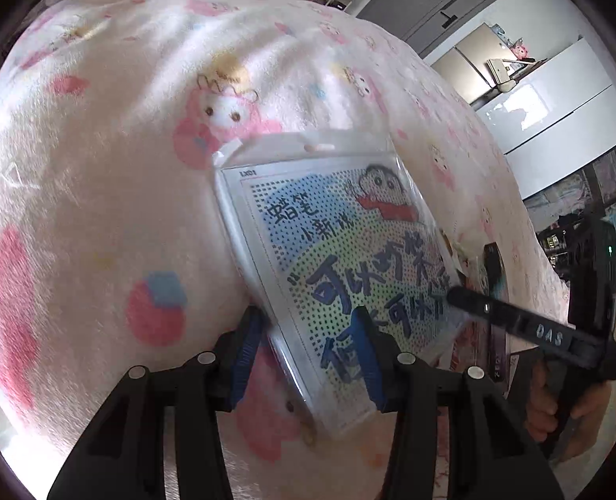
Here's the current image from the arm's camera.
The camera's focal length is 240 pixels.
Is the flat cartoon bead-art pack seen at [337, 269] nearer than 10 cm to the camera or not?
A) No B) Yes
A
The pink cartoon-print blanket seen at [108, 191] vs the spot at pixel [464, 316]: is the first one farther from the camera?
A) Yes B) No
B
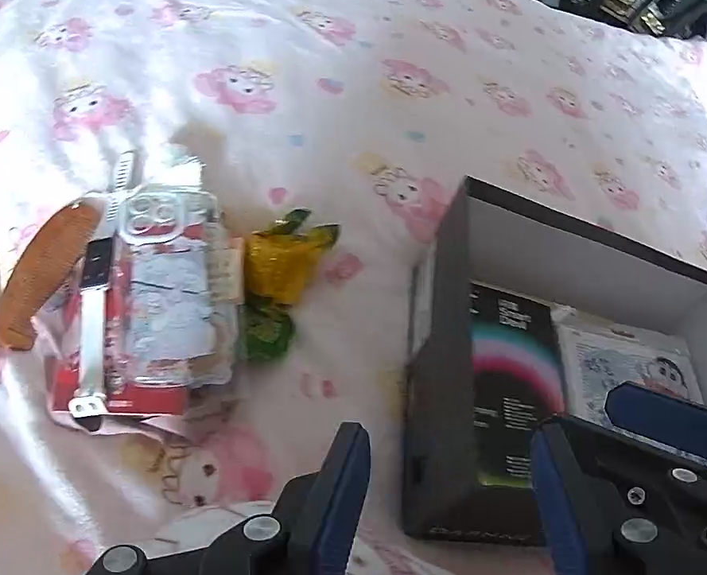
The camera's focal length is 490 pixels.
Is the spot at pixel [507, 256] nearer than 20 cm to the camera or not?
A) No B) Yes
A
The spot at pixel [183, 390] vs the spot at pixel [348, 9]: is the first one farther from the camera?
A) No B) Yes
A
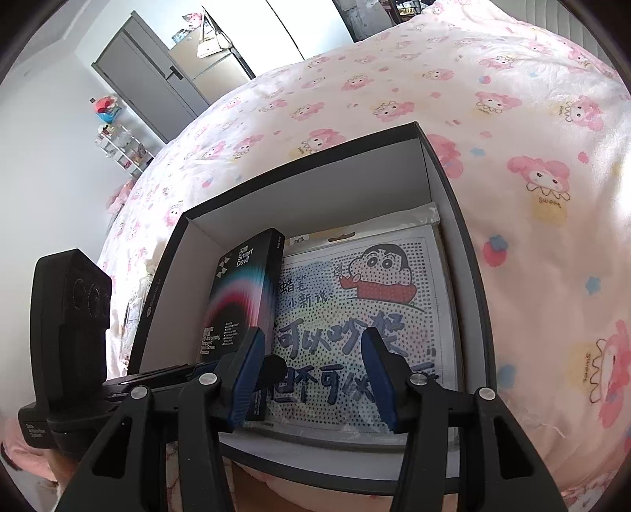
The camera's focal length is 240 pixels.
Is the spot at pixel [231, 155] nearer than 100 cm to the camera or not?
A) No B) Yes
B
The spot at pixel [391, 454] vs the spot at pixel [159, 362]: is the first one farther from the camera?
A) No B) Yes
A
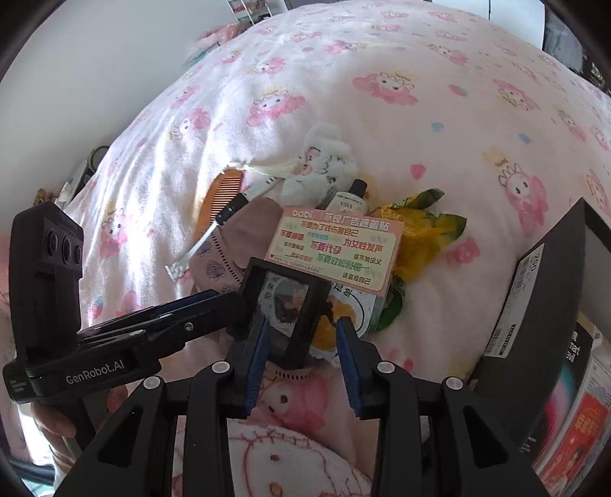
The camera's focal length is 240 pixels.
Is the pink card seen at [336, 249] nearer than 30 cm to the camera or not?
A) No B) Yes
B
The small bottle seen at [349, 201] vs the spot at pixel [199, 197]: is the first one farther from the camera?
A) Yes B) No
B
